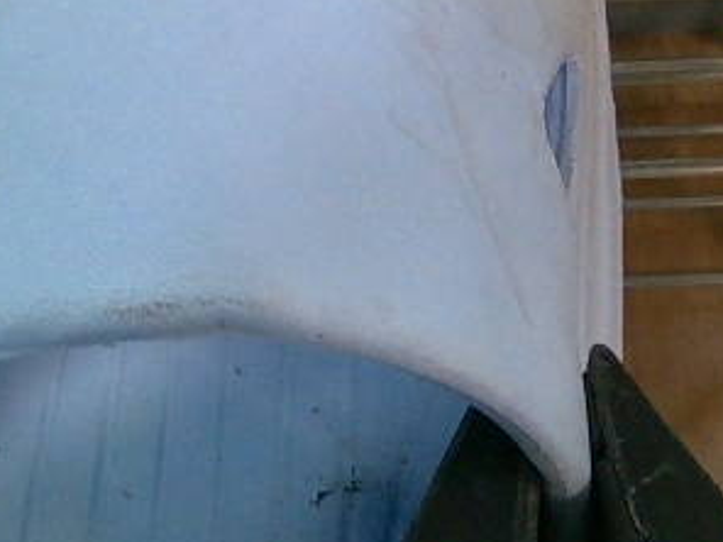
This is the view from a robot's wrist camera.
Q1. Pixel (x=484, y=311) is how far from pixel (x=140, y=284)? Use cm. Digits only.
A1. 3

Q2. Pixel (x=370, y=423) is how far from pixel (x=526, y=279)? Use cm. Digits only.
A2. 7

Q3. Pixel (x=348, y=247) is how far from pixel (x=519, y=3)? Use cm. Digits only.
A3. 4

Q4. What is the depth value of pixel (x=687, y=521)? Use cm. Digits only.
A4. 7

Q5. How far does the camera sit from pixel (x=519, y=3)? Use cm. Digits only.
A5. 10

